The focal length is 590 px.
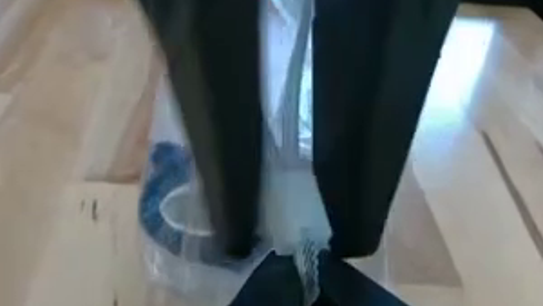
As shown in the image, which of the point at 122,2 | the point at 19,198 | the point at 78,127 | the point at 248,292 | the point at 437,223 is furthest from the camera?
the point at 122,2

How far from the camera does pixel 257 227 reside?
10.1 cm

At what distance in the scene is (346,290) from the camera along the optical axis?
8.3cm

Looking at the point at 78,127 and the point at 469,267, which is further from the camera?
the point at 78,127

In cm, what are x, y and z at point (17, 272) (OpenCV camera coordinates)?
(-10.1, 4.7, 22.4)

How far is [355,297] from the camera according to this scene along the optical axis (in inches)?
3.18

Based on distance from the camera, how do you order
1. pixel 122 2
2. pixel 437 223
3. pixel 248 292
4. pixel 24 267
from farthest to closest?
1. pixel 122 2
2. pixel 437 223
3. pixel 24 267
4. pixel 248 292

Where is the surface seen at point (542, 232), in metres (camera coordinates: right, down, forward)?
(0.129, 0.038, 0.288)

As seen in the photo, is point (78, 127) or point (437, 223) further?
point (78, 127)

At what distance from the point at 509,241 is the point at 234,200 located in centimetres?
22.2

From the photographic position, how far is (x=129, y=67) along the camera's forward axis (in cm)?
37.9

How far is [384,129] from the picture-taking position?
0.098m

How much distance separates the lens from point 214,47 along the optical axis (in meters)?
0.089

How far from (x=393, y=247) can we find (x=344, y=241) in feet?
0.572

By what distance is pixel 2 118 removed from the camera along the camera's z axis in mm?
312

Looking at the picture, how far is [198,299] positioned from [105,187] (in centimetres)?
8.3

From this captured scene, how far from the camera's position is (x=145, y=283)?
0.750 ft

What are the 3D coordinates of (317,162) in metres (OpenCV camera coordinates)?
(0.009, 0.002, 0.115)

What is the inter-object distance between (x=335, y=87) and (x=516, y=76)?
1.191 ft

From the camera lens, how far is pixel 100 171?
28.5 centimetres

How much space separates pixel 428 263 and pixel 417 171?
0.071m

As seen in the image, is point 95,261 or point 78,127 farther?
point 78,127

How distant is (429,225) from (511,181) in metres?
0.069
